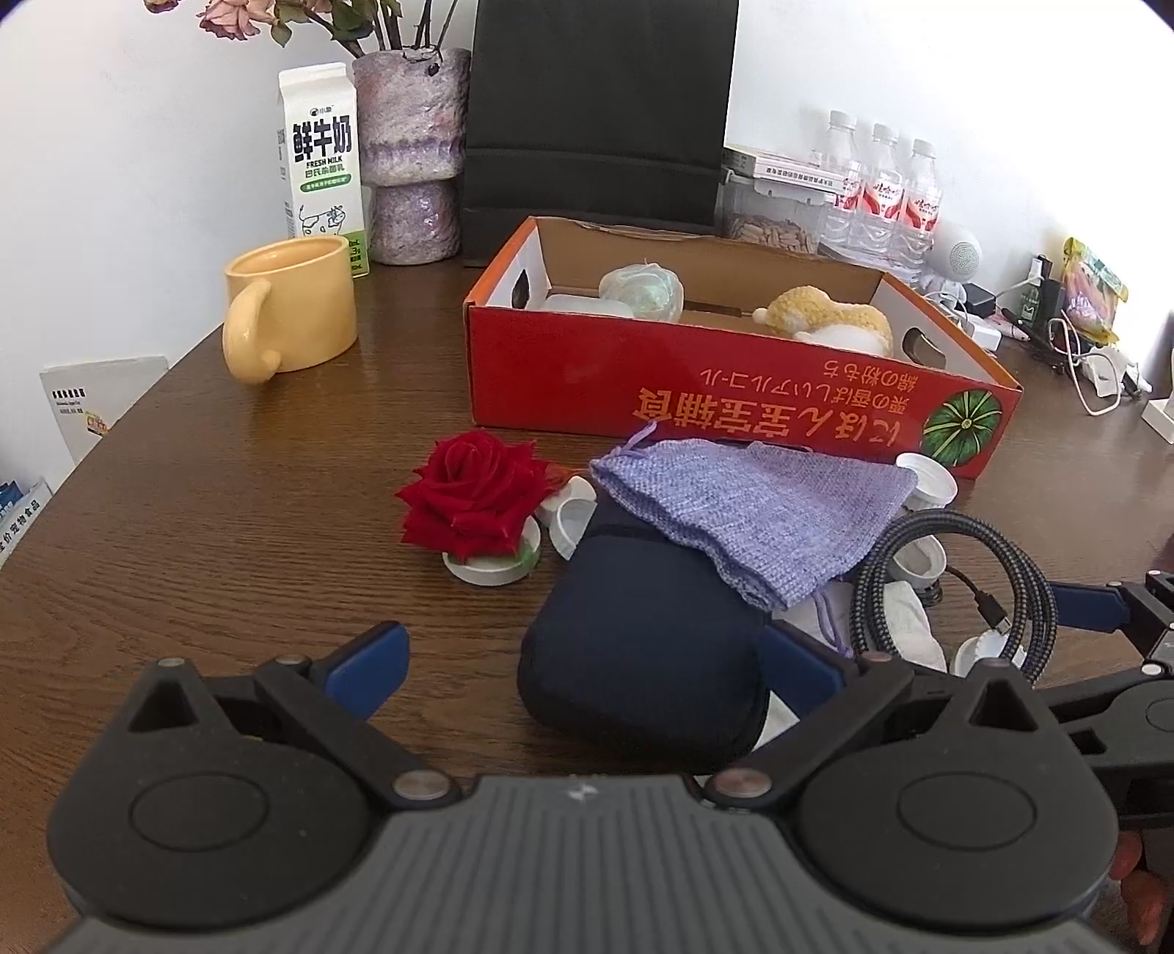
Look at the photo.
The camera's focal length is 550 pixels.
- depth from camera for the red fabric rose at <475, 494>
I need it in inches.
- Estimated at 7.7 inches.
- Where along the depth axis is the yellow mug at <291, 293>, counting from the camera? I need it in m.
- 0.307 meters from the camera.
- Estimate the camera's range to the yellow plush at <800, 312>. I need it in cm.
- Close to 37.1 centimeters.
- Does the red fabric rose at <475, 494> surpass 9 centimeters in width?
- No.
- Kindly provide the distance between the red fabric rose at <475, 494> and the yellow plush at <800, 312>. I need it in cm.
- Close to 29.8 centimeters.
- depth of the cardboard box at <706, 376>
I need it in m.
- Depth: 0.265 meters.
